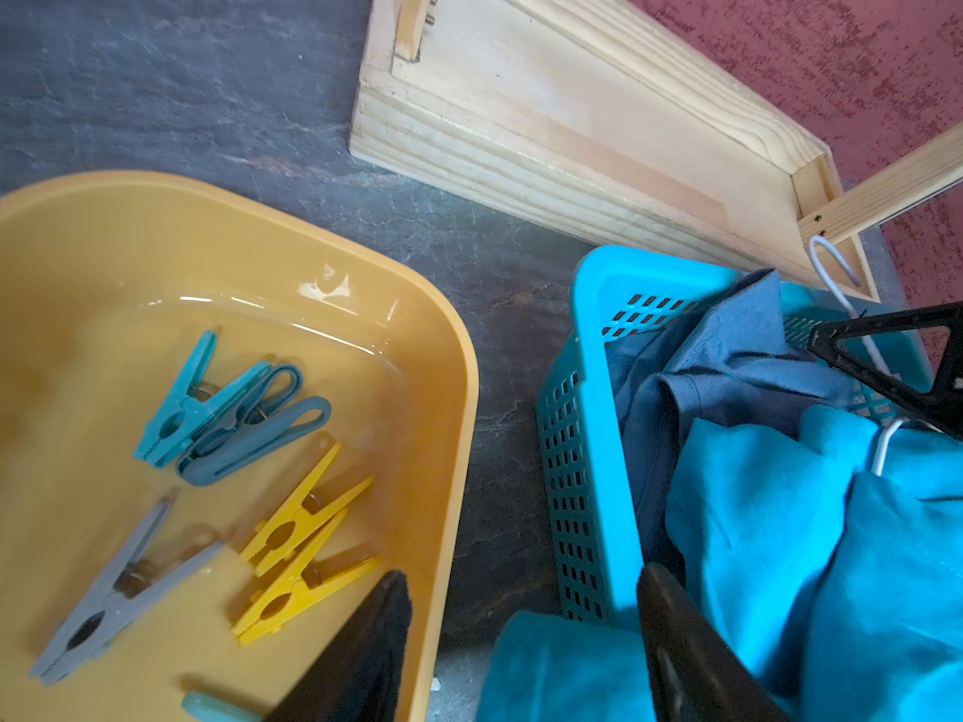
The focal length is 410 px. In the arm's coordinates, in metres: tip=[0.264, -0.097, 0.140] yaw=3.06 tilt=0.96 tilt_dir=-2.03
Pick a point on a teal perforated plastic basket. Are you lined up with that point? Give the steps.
Teal perforated plastic basket: at (567, 468)
Where the gripper would land if it went straight down: (442, 571)
Gap right in the picture: about 0.067 m
Gap up in the picture: about 0.041 m
Picture right, in the arm's axes = (cos(yaw), sin(yaw)) = (cos(3.06), sin(3.06)) = (-0.997, 0.082)
Picture up, in the arm's axes = (-sin(yaw), cos(yaw)) = (-0.082, -0.997)
Move = gap right * picture right + gap up * picture up = 0.067 * (-0.997, 0.082) + 0.041 * (-0.082, -0.997) = (-0.070, -0.035) m
Goal = tip + move = (0.264, -0.097) + (-0.070, -0.035) = (0.194, -0.132) m
Length of the move = sqrt((-0.070)^2 + (-0.035)^2) = 0.078 m
Lined up (within 0.02 m)? 0.078 >= 0.02, so no
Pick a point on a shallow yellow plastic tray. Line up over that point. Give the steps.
Shallow yellow plastic tray: at (265, 249)
Where the gripper would land if it went straight down: (442, 571)
Gap right in the picture: about -0.080 m
Gap up in the picture: about 0.113 m
Picture right, in the arm's axes = (cos(yaw), sin(yaw)) = (cos(3.06), sin(3.06)) = (-0.997, 0.082)
Picture up, in the arm's axes = (-sin(yaw), cos(yaw)) = (-0.082, -0.997)
Move = gap right * picture right + gap up * picture up = -0.080 * (-0.997, 0.082) + 0.113 * (-0.082, -0.997) = (0.070, -0.119) m
Goal = tip + move = (0.264, -0.097) + (0.070, -0.119) = (0.334, -0.216) m
Length of the move = sqrt(0.070^2 + (-0.119)^2) = 0.138 m
Lined up to begin with (within 0.02 m)? 0.138 >= 0.02, so no
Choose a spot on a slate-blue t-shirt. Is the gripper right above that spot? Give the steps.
Slate-blue t-shirt: at (721, 369)
Where the gripper would land if it went straight down: (442, 571)
Gap right in the picture: about 0.143 m
Gap up in the picture: about 0.091 m
Picture right, in the arm's axes = (cos(yaw), sin(yaw)) = (cos(3.06), sin(3.06)) = (-0.997, 0.082)
Picture up, in the arm's axes = (-sin(yaw), cos(yaw)) = (-0.082, -0.997)
Move = gap right * picture right + gap up * picture up = 0.143 * (-0.997, 0.082) + 0.091 * (-0.082, -0.997) = (-0.150, -0.079) m
Goal = tip + move = (0.264, -0.097) + (-0.150, -0.079) = (0.114, -0.176) m
Length of the move = sqrt((-0.150)^2 + (-0.079)^2) = 0.170 m
Lined up (within 0.02 m)? 0.170 >= 0.02, so no
